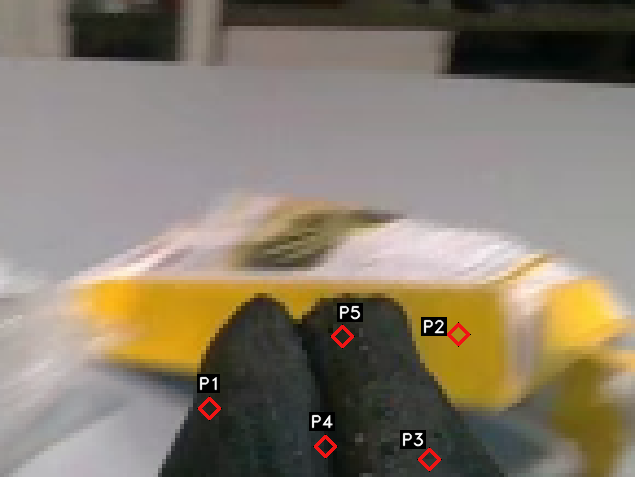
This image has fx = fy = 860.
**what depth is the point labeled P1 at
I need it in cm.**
7.1 centimeters

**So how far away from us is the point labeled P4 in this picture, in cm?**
7.0 centimeters

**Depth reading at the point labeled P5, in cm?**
8.6 centimeters

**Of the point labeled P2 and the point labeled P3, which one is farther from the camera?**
the point labeled P2

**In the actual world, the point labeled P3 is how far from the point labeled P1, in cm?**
1.8 centimeters

